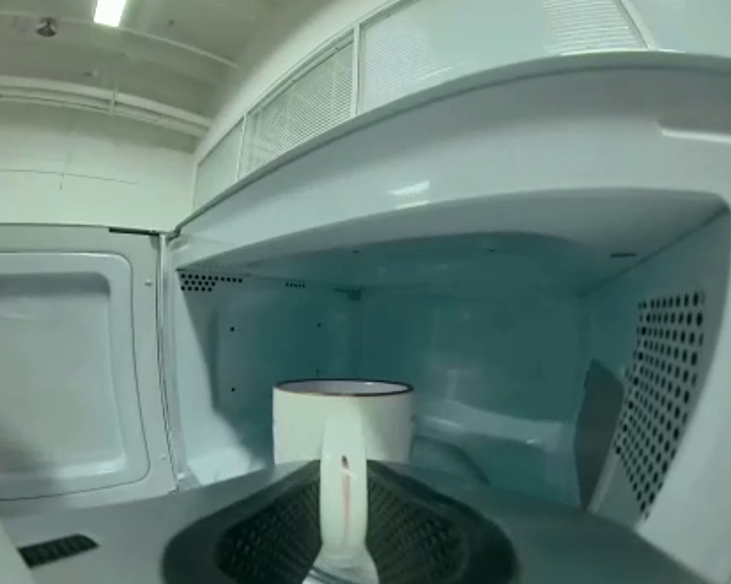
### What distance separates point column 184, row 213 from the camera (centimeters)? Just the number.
241.2

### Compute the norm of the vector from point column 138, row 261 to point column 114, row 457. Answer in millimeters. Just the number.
169

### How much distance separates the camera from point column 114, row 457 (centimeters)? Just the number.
14.2

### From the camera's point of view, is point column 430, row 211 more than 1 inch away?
Yes.

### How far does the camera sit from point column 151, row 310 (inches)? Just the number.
6.9

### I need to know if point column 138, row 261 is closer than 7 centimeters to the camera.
No.

